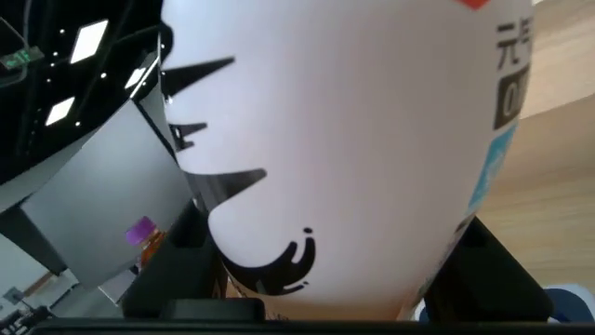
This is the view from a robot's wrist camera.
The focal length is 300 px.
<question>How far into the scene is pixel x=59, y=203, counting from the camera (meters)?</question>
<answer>0.77 meters from the camera.</answer>
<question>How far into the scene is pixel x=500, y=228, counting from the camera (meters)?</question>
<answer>0.30 meters from the camera.</answer>
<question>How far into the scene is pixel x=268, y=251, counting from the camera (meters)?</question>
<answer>0.07 meters from the camera.</answer>
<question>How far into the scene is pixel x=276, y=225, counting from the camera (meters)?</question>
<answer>0.06 meters from the camera.</answer>
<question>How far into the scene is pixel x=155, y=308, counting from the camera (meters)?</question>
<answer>0.07 meters from the camera.</answer>
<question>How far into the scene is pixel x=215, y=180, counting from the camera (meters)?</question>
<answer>0.06 meters from the camera.</answer>
